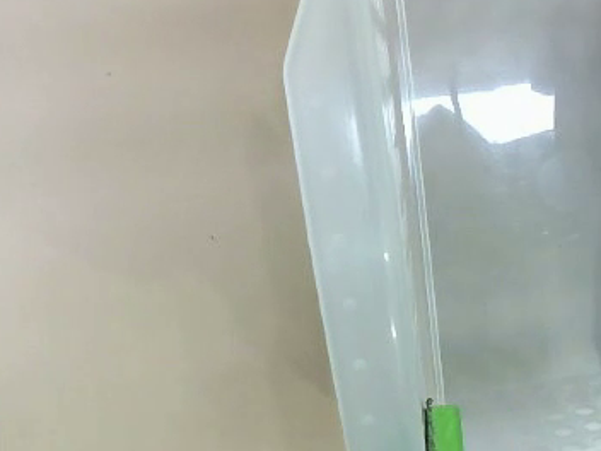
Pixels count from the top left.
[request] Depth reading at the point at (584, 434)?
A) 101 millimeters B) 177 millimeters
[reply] B
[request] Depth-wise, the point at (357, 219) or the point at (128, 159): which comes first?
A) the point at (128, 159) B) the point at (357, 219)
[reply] B
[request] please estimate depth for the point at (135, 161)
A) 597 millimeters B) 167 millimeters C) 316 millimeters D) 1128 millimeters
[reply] B
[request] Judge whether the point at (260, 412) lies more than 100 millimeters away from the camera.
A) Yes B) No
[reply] A
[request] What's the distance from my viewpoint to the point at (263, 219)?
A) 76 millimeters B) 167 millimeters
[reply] B
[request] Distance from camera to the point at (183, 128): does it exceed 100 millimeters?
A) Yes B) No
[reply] A
